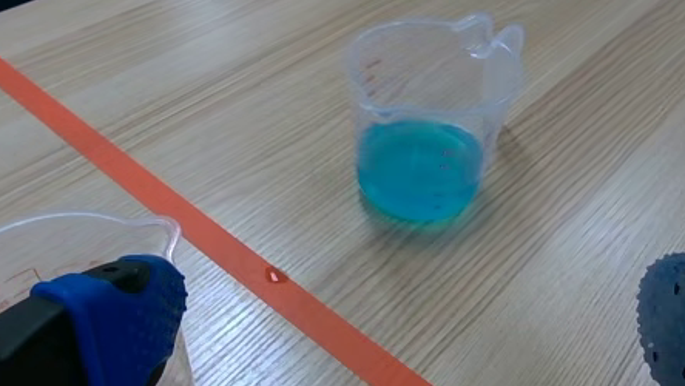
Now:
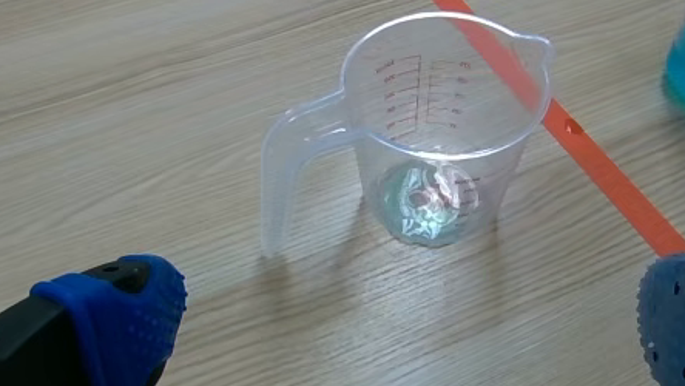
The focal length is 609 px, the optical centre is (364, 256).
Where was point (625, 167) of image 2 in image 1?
[340, 307]
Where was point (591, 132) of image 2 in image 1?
[296, 275]
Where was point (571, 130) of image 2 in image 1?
[275, 278]
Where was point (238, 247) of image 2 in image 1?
out of view
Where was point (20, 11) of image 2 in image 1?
out of view
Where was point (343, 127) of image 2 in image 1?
out of view
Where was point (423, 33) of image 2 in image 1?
[23, 244]
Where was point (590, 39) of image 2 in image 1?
[277, 167]
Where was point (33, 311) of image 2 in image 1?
on the gripper
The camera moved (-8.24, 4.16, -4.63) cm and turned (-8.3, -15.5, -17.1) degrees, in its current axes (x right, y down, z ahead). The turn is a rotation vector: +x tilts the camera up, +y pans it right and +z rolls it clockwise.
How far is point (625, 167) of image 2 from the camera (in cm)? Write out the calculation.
In image 1: (340, 307)
Lens distortion: small
With the camera's turn undone = (340, 307) rotated by (8.3, 15.5, 17.1) degrees = (504, 235)
Parallax in x = 504 - 625 = -121 px
Pixels from centre = 504 - 364 = 140 px
Depth = (focal length · move right - pixels from centre · move ahead) / parallax = (609 · (-8.24) - 140 · (-4.63)) / (-121) = (-5018.16 - (-648.2)) / (-121) = -4369.96 / (-121) = 36.1 cm
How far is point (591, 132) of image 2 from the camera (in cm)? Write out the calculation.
In image 1: (296, 275)
Lens distortion: small
With the camera's turn undone = (296, 275) rotated by (8.3, 15.5, 17.1) degrees = (471, 191)
Parallax in x = 471 - 591 = -120 px
Pixels from centre = 471 - 364 = 107 px
Depth = (focal length · move right - pixels from centre · move ahead) / parallax = (609 · (-8.24) - 107 · (-4.63)) / (-120) = (-5018.16 - (-495.41)) / (-120) = -4522.75 / (-120) = 37.7 cm
